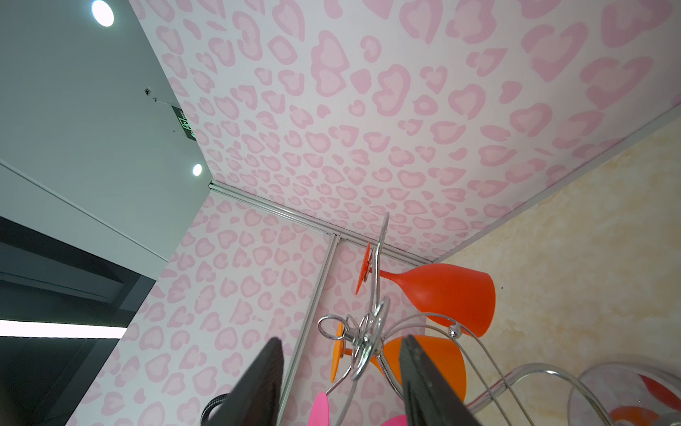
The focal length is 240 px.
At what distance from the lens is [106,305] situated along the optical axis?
2529mm

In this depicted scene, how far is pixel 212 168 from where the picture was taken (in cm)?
92.7

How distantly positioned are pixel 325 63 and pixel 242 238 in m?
0.694

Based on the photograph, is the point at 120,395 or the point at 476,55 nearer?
the point at 476,55

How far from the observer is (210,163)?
901 mm

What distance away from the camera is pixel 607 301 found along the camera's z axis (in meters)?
0.325

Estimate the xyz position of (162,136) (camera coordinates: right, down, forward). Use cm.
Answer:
(-145.8, -60.4, 196.7)

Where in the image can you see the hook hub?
[363, 332]

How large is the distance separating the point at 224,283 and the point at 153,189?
173.2 cm

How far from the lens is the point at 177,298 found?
2.703ft

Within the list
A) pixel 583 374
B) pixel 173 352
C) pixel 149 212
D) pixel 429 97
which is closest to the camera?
pixel 583 374

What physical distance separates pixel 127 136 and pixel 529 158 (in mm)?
2306

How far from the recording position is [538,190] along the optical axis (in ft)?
1.715

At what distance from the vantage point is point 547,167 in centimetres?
47.4

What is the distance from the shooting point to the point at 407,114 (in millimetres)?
487

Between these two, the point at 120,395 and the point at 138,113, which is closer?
the point at 120,395

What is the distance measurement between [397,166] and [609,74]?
0.366 meters

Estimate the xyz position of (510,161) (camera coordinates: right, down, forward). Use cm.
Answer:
(35.5, -10.2, 49.2)
